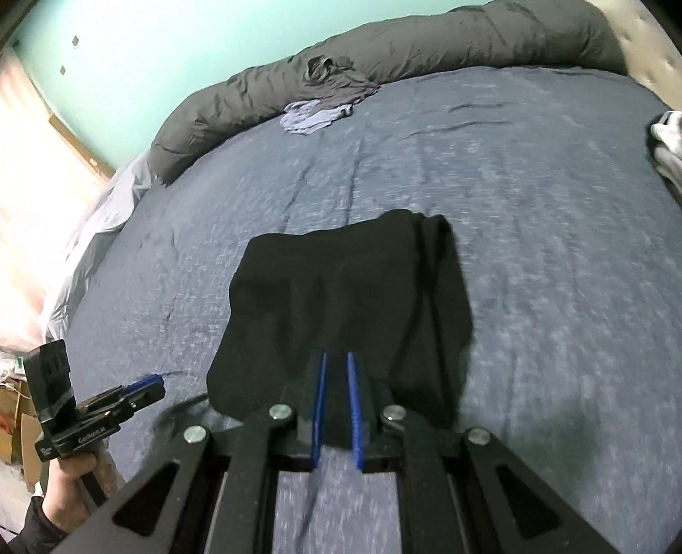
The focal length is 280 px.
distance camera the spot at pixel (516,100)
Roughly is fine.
It's 39 centimeters away.
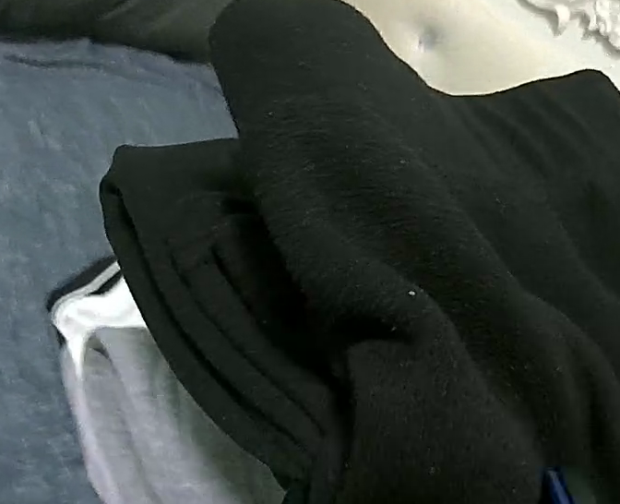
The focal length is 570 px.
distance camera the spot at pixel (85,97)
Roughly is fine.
It's 64 centimeters away.
